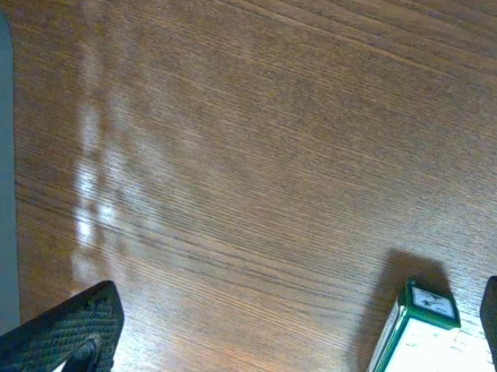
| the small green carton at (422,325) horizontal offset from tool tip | Right 7cm |
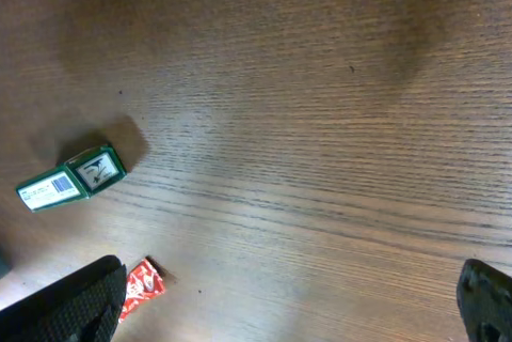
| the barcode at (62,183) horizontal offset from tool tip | Left 15cm |
